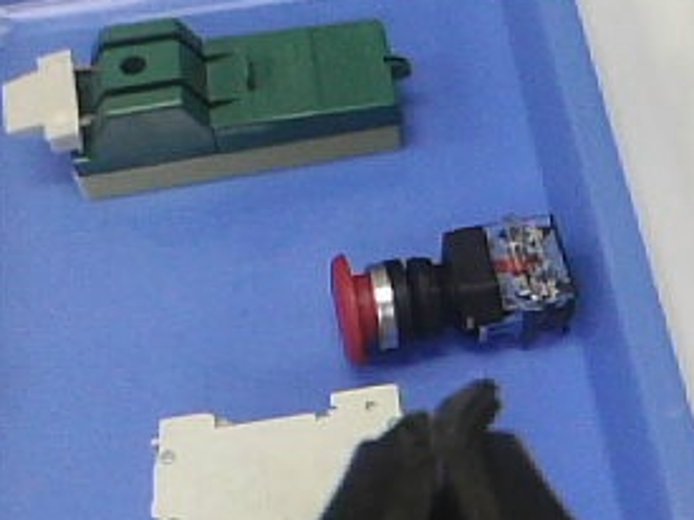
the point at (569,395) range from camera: 40.3 cm
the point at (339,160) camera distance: 45.7 cm
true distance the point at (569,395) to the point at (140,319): 14.9 cm
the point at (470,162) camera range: 45.2 cm
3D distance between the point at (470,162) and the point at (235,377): 11.6 cm
